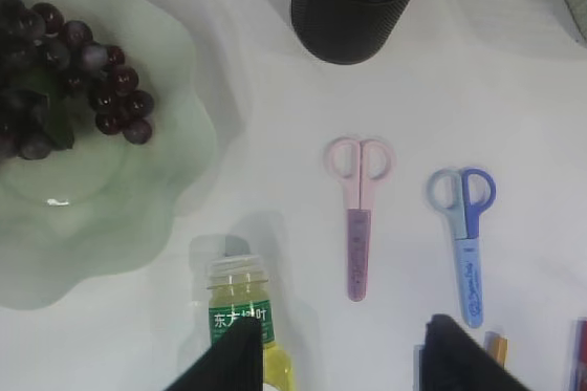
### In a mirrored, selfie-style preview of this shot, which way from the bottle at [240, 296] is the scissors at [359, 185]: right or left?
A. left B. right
A

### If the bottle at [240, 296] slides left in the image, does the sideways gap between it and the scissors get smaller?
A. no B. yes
A

